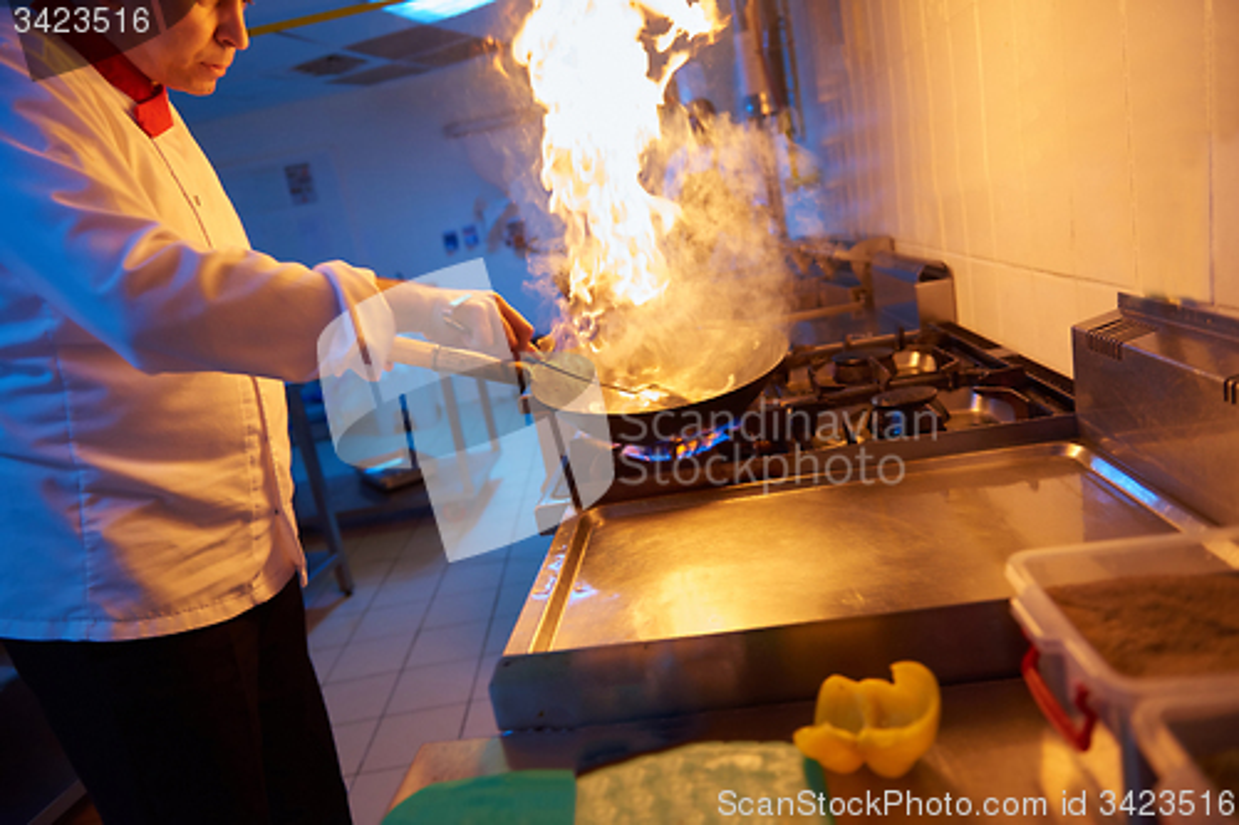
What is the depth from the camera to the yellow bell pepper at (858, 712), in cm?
64.5
